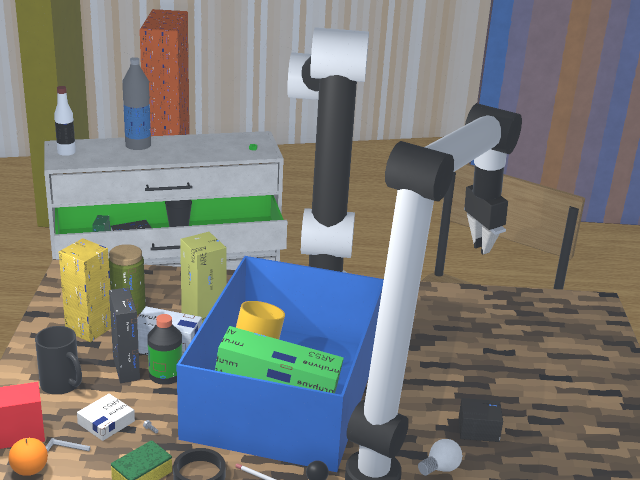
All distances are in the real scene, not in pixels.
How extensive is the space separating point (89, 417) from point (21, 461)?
6.54 inches

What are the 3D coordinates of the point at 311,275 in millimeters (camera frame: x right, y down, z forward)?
(-18, 74, 2073)

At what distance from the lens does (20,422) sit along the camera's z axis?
177.6 centimetres

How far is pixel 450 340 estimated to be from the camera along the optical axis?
2.16 metres

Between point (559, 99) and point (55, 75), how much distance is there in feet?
6.79

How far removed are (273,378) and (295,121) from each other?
3.35 metres

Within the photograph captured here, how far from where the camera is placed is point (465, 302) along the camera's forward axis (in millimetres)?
2296

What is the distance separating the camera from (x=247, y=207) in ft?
11.61

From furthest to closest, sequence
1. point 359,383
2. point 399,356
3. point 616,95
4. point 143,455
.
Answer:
1. point 616,95
2. point 359,383
3. point 143,455
4. point 399,356

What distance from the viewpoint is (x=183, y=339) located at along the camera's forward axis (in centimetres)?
201.5

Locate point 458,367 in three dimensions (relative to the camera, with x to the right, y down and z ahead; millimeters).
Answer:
(288, 265, 2076)

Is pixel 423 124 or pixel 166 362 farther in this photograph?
pixel 423 124

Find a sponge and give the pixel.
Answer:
[143,464]

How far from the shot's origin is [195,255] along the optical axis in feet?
6.65

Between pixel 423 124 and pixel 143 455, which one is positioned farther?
pixel 423 124

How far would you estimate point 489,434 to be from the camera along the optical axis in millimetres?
1868

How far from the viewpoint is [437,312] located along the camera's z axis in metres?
2.25

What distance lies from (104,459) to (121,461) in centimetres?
7.1
